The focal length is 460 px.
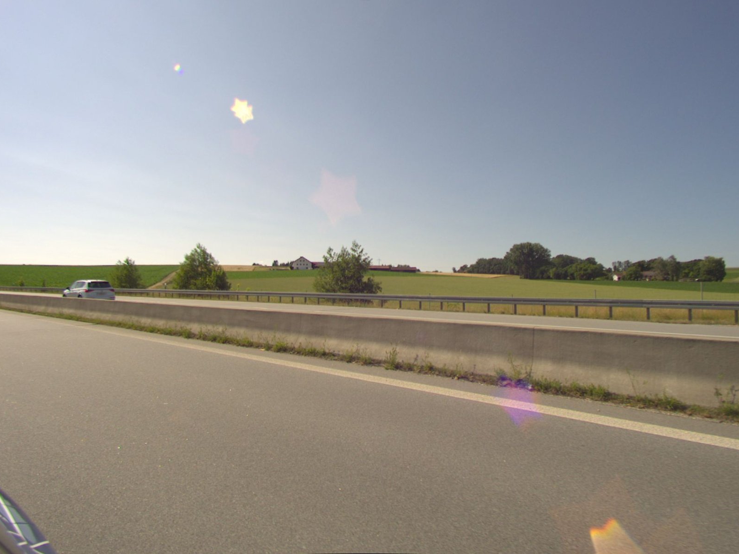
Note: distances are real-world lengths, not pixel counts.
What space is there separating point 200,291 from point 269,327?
3882 centimetres

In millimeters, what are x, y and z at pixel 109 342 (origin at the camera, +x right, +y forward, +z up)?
(-6430, 11348, -1576)

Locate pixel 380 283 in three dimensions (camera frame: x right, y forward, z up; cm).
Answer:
(83, 3485, -47)

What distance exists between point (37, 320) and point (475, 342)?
18.8 meters

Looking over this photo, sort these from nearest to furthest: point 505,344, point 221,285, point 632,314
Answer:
1. point 505,344
2. point 632,314
3. point 221,285

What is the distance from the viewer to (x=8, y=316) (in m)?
20.9

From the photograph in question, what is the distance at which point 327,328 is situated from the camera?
9.09 m

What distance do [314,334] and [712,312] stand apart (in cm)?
1738

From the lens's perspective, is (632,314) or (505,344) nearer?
(505,344)

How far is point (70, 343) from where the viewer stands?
11128 millimetres

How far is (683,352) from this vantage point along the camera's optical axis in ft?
17.3

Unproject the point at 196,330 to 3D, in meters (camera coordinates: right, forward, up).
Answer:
(-4.57, 12.14, -1.38)

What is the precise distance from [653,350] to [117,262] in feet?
219

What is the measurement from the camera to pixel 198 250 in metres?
48.9

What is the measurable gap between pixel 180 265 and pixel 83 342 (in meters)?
39.9

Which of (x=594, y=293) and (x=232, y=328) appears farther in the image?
(x=594, y=293)

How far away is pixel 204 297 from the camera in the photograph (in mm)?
42958

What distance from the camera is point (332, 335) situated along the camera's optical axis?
8.96 meters

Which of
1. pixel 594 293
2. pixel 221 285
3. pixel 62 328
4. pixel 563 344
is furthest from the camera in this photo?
pixel 221 285

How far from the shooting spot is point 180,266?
49.0m

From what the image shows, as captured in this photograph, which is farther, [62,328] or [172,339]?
[62,328]

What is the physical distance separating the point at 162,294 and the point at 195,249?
6.81m

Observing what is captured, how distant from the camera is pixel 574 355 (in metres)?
6.05
